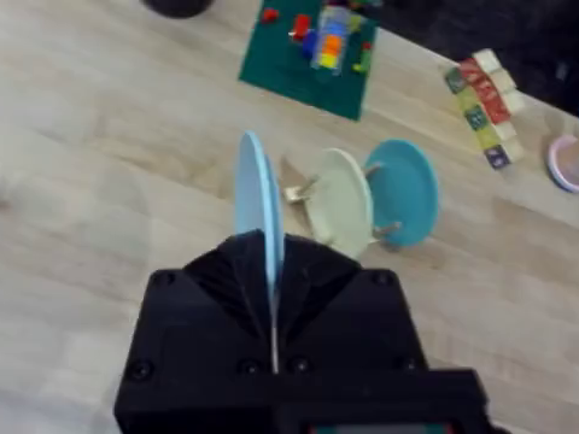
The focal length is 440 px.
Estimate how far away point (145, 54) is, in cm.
51.0
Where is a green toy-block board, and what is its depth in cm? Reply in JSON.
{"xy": [279, 71], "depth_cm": 54.5}
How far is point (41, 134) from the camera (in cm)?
45.8
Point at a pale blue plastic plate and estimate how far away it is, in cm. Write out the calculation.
Position in the image: (402, 182)
Opposite edges: (396, 140), (411, 244)
Size in pixels = √((411 − 396)² + (244 − 140)²) = 105 px
Actual size ≈ 10.8 cm
Depth = focal length × actual size ÷ size in pixels = 440 × 10.8 ÷ 105 = 45.3 cm
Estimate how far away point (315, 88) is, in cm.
55.2
